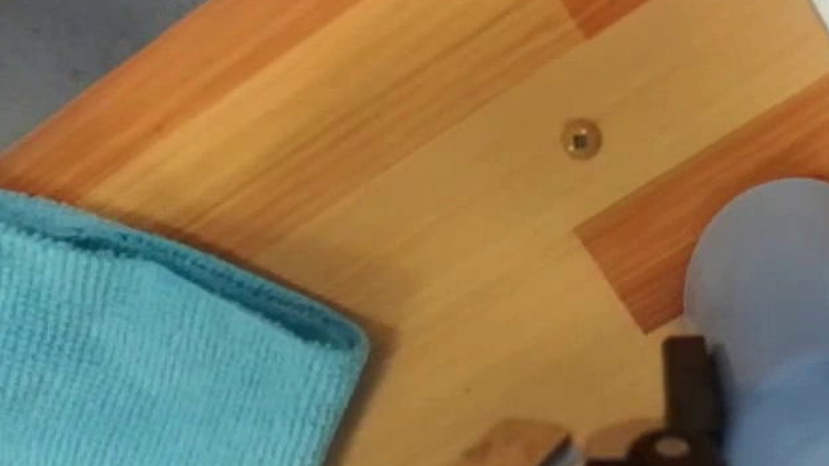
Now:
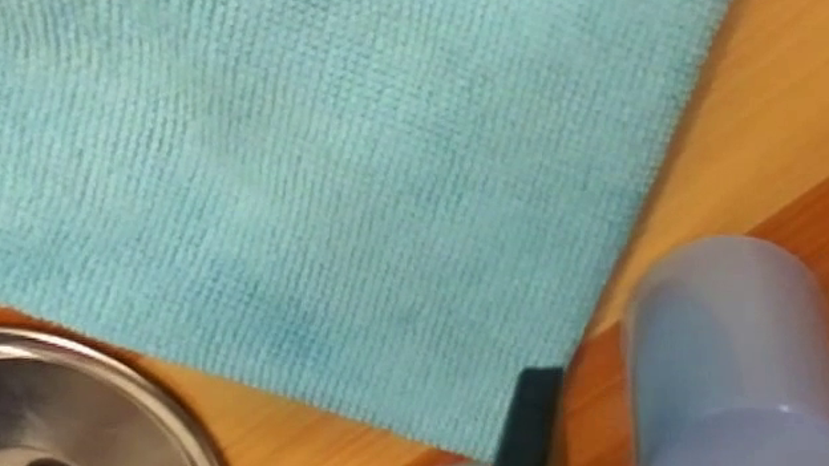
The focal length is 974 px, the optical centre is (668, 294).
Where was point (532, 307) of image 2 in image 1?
out of view
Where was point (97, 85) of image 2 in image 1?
out of view
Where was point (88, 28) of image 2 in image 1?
out of view
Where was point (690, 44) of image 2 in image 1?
out of view
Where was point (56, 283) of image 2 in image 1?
out of view
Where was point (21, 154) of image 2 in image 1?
out of view
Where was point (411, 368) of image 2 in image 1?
out of view
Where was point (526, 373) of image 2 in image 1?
on the gripper
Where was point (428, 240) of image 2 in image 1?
out of view
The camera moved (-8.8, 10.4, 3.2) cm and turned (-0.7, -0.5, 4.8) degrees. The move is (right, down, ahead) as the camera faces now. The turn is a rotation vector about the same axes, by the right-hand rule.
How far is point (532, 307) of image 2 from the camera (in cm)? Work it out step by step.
In image 1: out of view, so can't triangulate
Depth by eye: about 21.6 cm
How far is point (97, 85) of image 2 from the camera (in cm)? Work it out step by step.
In image 1: out of view, so can't triangulate
Depth by eye: about 20.1 cm
